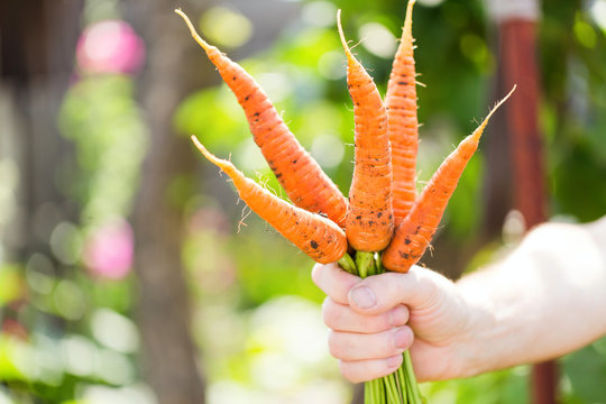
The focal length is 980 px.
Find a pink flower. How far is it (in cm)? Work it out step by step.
Position in the image: (110, 48)
Edge pixels: (76, 48), (144, 49)
Size in the image = √((144 − 76)² + (49 − 48)²) = 68 px
Actual size ≈ 12.0 cm
Distance = focal length × actual size / size in the image = 980 × 12.0 / 68 = 172.9 cm
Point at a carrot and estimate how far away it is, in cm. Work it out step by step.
Position in the image: (368, 162)
Edge pixels: (339, 11), (375, 249)
Size in the image = √((375 − 339)² + (249 − 11)²) = 241 px
Actual size ≈ 13.0 cm
Distance = focal length × actual size / size in the image = 980 × 13.0 / 241 = 52.9 cm
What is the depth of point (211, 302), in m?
2.246
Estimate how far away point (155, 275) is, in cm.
131.9
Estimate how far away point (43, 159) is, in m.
1.851
